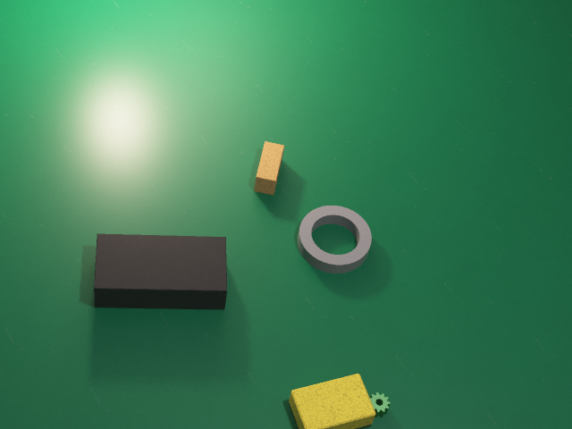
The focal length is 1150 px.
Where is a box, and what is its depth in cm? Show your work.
Location: (160, 272)
Endpoints: (95, 270), (226, 273)
Size in pixels = √((226 − 95)² + (273 − 270)²) = 131 px
Physical size ≈ 19.0 cm
Distance from the camera = focal length × physical size ÷ size in pixels = 1150 × 19.0 ÷ 131 = 166.8 cm
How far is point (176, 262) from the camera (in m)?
1.686
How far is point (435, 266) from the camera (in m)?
1.800
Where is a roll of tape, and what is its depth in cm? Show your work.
Location: (330, 259)
Endpoints: (299, 230), (369, 248)
Size in pixels = √((369 − 299)² + (248 − 230)²) = 72 px
Physical size ≈ 11.0 cm
Distance from the camera = focal length × physical size ÷ size in pixels = 1150 × 11.0 ÷ 72 = 175.7 cm
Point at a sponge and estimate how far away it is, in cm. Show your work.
Location: (332, 405)
Endpoints: (293, 418), (369, 398)
Size in pixels = √((369 − 293)² + (418 − 398)²) = 79 px
Physical size ≈ 10.9 cm
Distance from the camera = focal length × physical size ÷ size in pixels = 1150 × 10.9 ÷ 79 = 158.7 cm
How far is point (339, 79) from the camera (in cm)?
201.7
